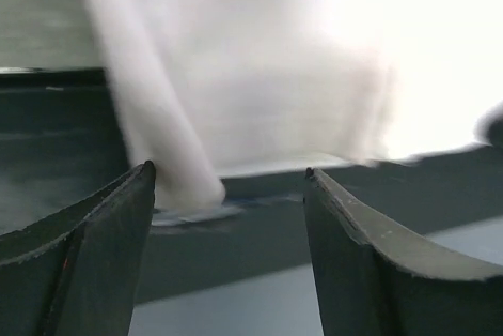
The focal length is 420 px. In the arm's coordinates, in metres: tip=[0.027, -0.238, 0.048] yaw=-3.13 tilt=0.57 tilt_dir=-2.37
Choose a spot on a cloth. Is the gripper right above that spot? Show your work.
Cloth: pixel (293, 18)
Spot straight below the gripper: (197, 131)
Error right in the picture ~ 0.045 m
Error up in the picture ~ 0.041 m
Picture right, in the arm's axes = (cos(yaw), sin(yaw)) = (cos(-3.13), sin(-3.13)) = (-1.000, -0.012)
Picture up, in the arm's axes = (-sin(yaw), cos(yaw)) = (0.012, -1.000)
Move = error right * picture right + error up * picture up = 0.045 * (-1.000, -0.012) + 0.041 * (0.012, -1.000) = (-0.045, -0.042) m
Goal = tip + move = (0.027, -0.238) + (-0.045, -0.042) = (-0.018, -0.280) m
Length of the move = sqrt((-0.045)**2 + (-0.042)**2) = 0.062 m
Lined up (within 0.02 m)? 0.062 >= 0.02, so no
